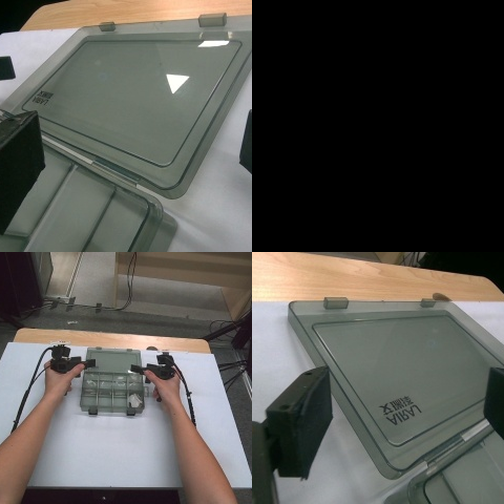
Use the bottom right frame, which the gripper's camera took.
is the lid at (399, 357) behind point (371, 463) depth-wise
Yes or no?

yes

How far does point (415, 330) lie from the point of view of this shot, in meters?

It's about 0.228m away.

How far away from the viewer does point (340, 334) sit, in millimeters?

Depth: 179mm.

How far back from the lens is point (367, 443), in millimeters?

It's roughly 113mm from the lens.

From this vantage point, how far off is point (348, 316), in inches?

Depth: 7.7in.

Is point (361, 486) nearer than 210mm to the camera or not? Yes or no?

yes

